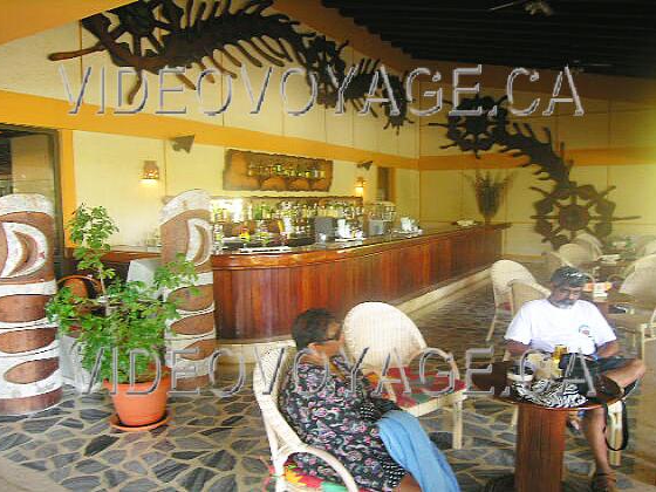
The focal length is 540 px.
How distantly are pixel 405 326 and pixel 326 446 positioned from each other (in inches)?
62.4

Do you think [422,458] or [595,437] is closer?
[422,458]

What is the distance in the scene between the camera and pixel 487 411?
164 inches

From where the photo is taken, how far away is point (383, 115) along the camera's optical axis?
13.1 m

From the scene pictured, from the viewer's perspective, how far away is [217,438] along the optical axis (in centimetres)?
379

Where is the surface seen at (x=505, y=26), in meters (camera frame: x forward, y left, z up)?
(7.88, -2.61, 3.23)

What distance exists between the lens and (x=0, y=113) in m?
5.62

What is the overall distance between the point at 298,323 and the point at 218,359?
9.14 feet

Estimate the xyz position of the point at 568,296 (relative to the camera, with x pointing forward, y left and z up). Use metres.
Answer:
(3.37, -1.52, -0.32)

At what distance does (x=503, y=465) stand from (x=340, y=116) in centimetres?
904

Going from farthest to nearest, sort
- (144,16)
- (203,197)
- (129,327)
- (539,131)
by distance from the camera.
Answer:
1. (539,131)
2. (144,16)
3. (203,197)
4. (129,327)

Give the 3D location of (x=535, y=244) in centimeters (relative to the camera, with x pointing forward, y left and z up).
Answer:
(1332, -518, 4)

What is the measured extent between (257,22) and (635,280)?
652 cm

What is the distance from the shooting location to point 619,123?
12.3 m

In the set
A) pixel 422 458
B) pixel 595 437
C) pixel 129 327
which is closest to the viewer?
pixel 422 458

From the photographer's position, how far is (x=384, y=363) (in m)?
3.74

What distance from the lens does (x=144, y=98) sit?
6.42 meters

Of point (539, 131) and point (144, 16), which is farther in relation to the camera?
point (539, 131)

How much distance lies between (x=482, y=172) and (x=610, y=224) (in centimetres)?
332

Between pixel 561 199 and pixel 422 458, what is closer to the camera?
pixel 422 458

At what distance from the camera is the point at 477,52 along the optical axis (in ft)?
35.7

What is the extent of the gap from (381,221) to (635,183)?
285 inches

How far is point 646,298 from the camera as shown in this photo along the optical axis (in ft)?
18.8
